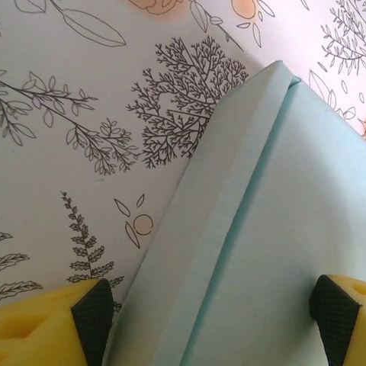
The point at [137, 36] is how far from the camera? 10.7 cm
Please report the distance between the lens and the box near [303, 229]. 8.3 cm
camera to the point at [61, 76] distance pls 9.6 cm
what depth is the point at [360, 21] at 16.1 cm
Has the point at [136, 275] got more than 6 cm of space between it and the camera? yes
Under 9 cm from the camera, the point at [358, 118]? no
